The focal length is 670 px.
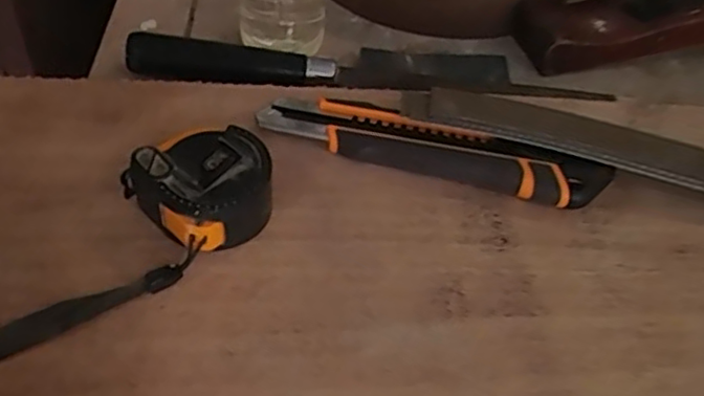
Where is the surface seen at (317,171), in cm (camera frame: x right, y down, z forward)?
(-1.8, -1.4, 36.3)

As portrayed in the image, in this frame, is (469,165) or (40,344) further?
(469,165)

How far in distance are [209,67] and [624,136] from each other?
248 millimetres

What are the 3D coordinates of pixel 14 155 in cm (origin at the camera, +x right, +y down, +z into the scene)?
(-17.8, -2.2, 35.3)

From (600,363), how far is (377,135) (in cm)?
15.9

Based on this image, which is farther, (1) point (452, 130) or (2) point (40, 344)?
(1) point (452, 130)

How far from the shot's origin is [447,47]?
46.8 cm

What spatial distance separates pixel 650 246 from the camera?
349 millimetres

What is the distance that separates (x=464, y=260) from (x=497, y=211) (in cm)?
3.9

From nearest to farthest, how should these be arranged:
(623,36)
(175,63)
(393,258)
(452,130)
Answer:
1. (393,258)
2. (452,130)
3. (175,63)
4. (623,36)

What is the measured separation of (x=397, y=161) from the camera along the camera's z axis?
1.200ft

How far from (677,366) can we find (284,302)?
182mm

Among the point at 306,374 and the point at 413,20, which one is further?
the point at 413,20

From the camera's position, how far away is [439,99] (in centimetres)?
37.9

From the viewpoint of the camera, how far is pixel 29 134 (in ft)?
1.189

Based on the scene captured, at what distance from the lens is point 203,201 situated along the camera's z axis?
30.3 cm

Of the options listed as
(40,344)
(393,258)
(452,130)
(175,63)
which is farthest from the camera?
(175,63)

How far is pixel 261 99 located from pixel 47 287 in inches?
6.36

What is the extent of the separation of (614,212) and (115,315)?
26.0 cm

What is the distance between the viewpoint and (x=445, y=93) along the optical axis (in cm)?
38.3

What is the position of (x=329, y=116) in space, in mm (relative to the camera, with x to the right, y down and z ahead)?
(-13, -45, 374)

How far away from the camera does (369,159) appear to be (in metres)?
0.367

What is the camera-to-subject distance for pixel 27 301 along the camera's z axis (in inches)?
11.66
